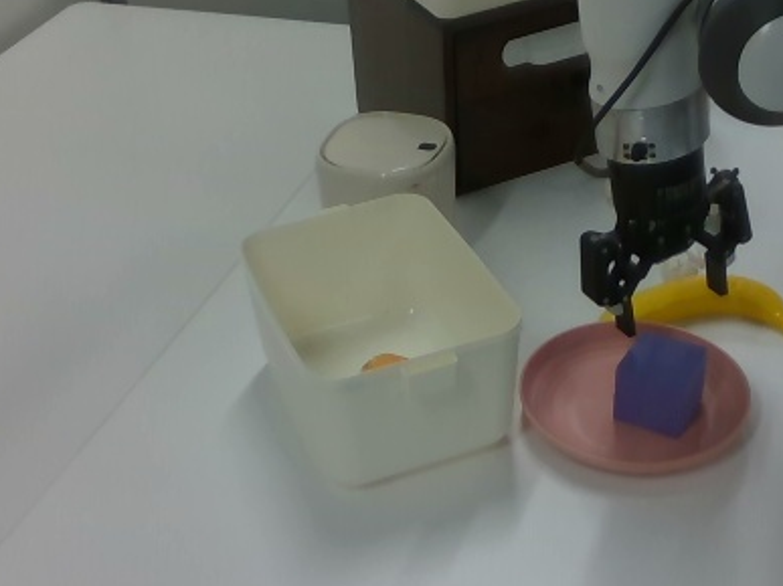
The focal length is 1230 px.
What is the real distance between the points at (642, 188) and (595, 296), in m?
0.101
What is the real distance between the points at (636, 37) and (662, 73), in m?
0.037
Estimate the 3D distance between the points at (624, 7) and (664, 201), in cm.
16.5
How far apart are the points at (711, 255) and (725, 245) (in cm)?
2.3
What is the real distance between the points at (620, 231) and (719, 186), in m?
0.094
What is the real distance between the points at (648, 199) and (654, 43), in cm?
13.2
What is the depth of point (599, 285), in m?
0.997
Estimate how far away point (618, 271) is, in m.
1.023
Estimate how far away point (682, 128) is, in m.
0.915
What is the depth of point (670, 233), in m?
1.001
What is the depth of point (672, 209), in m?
0.957
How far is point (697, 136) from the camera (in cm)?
92.6
